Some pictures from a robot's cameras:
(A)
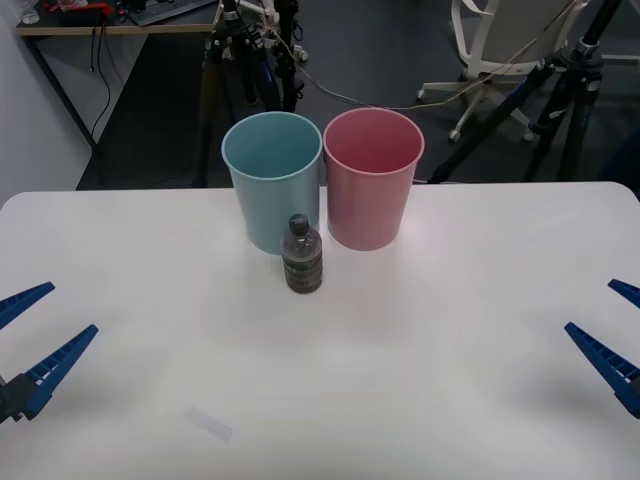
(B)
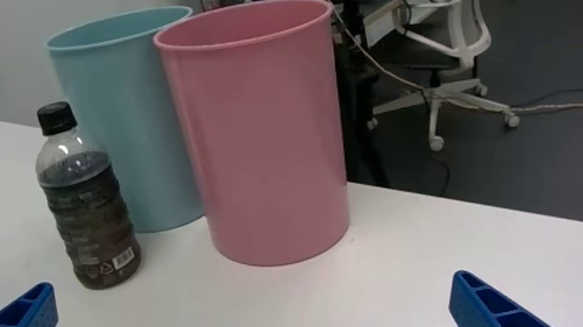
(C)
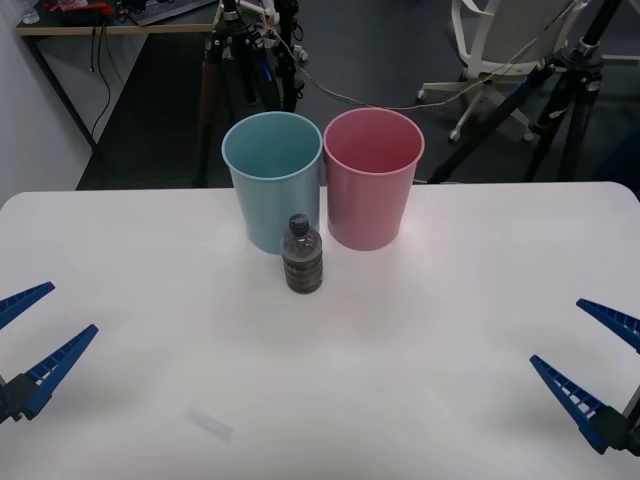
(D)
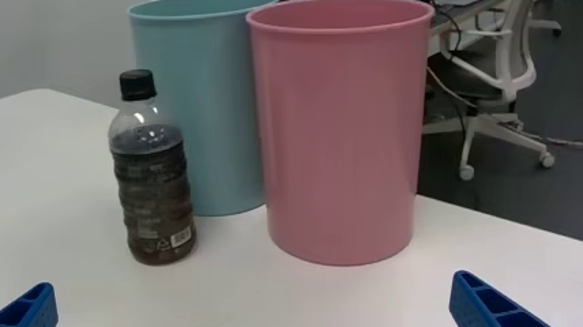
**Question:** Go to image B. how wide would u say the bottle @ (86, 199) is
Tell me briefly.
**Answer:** roughly 6.8 cm

